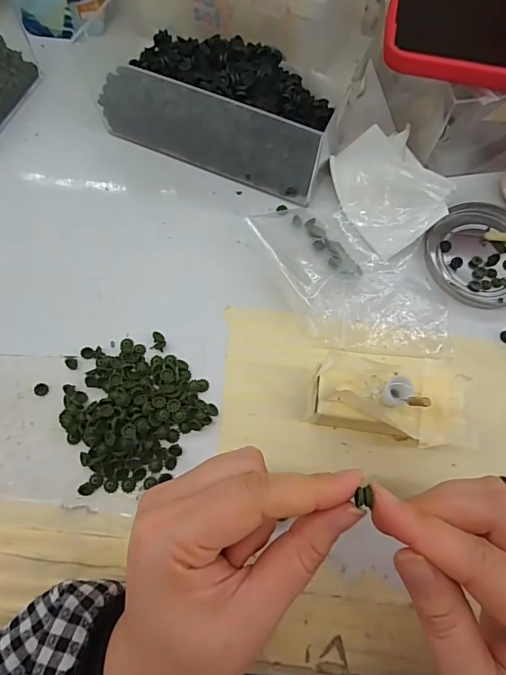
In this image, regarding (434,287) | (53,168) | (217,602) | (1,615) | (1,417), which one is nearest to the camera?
(217,602)

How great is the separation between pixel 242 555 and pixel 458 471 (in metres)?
0.15

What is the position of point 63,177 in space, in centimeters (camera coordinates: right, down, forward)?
(-14.2, -12.0, 31.6)

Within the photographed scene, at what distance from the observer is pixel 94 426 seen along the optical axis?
246mm

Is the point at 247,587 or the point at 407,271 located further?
the point at 407,271

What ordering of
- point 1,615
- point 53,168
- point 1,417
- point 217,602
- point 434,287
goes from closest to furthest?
point 217,602
point 1,615
point 1,417
point 434,287
point 53,168

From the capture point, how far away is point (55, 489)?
24.2cm

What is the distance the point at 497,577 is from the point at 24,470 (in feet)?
0.79

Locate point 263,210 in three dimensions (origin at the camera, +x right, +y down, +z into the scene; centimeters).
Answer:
(0.8, -9.4, 31.1)

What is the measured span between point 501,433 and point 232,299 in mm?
188

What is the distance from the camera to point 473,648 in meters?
0.15

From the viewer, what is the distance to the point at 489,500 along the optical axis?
163mm

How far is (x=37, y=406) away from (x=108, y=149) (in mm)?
204

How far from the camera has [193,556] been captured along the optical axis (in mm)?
152

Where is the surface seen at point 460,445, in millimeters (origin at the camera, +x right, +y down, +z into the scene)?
(109, 57, 222)

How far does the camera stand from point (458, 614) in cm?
15.4

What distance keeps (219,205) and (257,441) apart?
17.2 cm

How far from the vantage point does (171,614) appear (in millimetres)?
151

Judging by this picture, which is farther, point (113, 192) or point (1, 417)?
point (113, 192)

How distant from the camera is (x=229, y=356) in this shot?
0.891ft

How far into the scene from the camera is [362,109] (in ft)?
1.12

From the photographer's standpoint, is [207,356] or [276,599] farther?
[207,356]

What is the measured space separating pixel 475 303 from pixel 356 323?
0.285 ft
